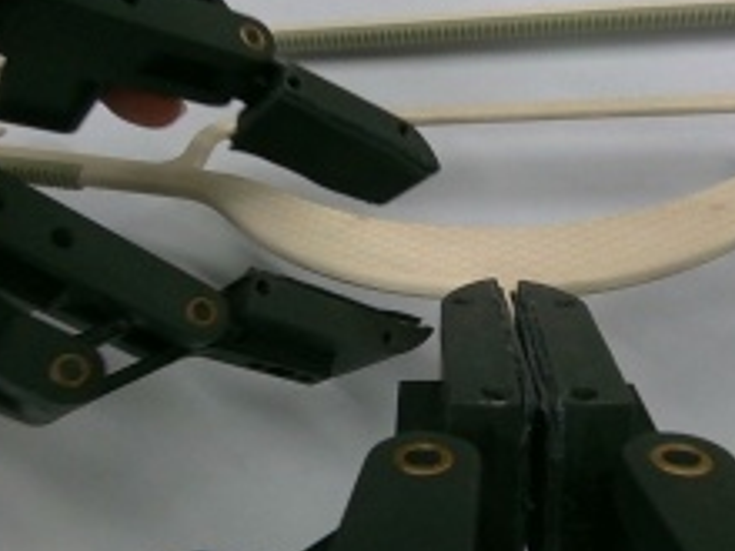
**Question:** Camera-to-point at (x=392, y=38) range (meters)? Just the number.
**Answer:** 0.224

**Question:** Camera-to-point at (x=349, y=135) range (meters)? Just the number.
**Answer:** 0.155

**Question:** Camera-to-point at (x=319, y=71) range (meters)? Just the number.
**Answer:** 0.227

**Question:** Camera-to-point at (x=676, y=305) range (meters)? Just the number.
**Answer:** 0.161

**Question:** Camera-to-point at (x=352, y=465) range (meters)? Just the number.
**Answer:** 0.159

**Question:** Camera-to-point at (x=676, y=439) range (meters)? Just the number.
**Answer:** 0.069

